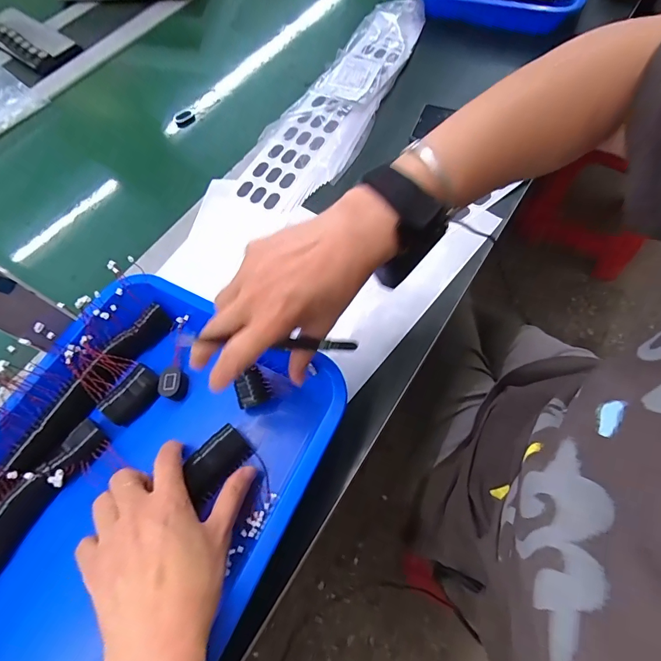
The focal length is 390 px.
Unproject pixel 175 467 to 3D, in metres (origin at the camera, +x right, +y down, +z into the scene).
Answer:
(-0.119, 0.106, 0.317)

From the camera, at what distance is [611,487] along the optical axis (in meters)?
0.224

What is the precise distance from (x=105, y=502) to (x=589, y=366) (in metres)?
0.540

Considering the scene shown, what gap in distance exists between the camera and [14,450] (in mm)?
355

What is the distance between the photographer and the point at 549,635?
0.189 m

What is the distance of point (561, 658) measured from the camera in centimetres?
17.9

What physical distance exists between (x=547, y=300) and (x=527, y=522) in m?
1.050

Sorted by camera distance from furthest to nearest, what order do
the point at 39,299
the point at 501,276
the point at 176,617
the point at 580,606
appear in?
the point at 501,276 → the point at 39,299 → the point at 176,617 → the point at 580,606

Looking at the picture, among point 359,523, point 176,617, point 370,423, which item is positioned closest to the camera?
point 176,617

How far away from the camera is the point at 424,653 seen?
84.8 centimetres

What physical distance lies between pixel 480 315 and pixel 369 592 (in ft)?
2.339

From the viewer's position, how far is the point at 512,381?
1.606ft

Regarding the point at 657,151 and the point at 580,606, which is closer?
the point at 580,606

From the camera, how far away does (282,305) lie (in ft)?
0.882

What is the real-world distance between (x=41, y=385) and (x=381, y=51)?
0.612 metres

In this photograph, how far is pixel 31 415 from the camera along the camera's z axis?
1.183 ft

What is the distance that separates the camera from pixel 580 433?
0.832 ft

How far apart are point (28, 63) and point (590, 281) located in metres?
1.384

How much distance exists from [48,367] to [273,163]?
0.334 m

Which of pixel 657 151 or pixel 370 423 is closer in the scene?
pixel 657 151

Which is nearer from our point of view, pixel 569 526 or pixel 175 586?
pixel 569 526

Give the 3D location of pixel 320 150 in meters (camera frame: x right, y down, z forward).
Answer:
(-0.010, -0.226, 0.481)

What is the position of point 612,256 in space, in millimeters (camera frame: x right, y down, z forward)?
(820, -216, 1074)
